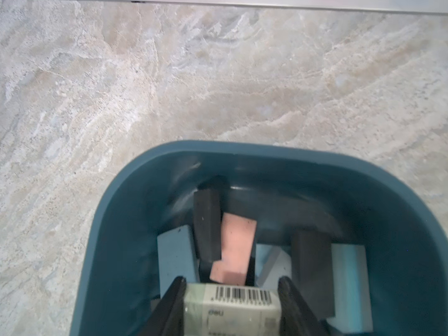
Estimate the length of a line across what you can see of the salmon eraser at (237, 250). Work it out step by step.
Physical size ≈ 2.1 cm
Edge pixels: (221, 247), (251, 253)
Apparent size = √((251 − 221)² + (253 − 247)²) = 31 px
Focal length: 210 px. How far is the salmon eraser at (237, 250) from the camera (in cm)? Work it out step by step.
Distance from the camera = focal length × physical size / apparent size = 210 × 2.1 / 31 = 14.2 cm
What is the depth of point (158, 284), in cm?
15.6
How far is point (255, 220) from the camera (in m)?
0.15
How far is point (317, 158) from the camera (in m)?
0.10
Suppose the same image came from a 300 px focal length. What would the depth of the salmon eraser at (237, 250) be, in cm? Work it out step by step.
Distance from the camera = focal length × physical size / apparent size = 300 × 2.1 / 31 = 20.3 cm
